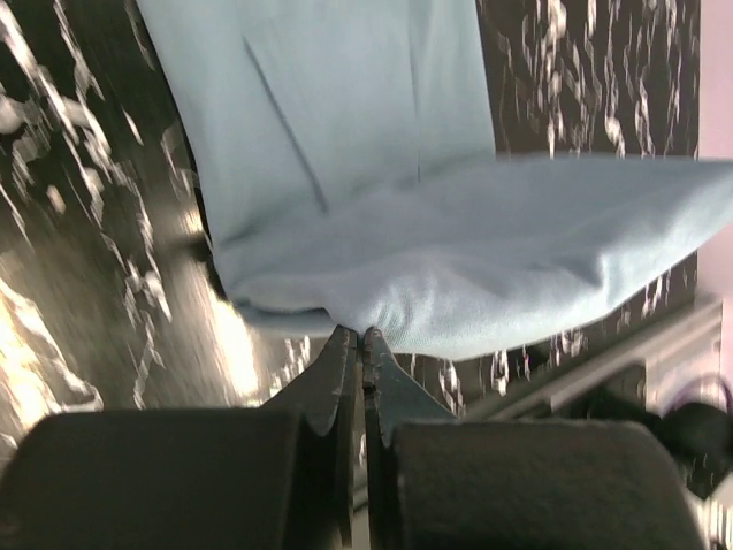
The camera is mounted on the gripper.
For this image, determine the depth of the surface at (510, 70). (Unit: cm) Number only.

40.1

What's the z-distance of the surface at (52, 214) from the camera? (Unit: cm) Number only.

25.1

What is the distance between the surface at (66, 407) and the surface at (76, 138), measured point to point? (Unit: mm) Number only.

158

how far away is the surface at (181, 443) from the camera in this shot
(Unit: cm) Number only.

3.2

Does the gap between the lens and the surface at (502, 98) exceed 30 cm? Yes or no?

Yes.

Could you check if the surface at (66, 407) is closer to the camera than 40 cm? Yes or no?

Yes.

